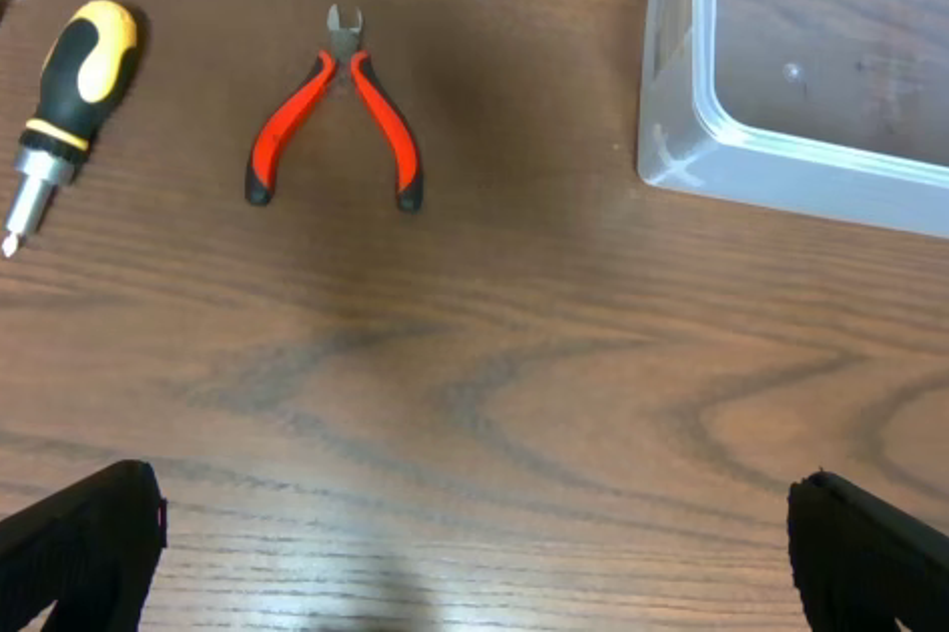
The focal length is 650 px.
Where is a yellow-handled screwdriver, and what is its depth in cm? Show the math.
Location: (89, 63)
Edge pixels: (12, 202), (123, 9)
Span in pixels = √((123 - 12)² + (202 - 9)²) = 223 px
True span ≈ 9.8 cm
Distance from the camera = focal length · true span / span in pixels = 650 · 9.8 / 223 = 28.6 cm
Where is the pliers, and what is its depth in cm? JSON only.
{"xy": [289, 117], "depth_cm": 30.7}
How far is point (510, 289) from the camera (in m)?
0.315
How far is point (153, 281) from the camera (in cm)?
29.3
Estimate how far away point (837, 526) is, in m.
0.083
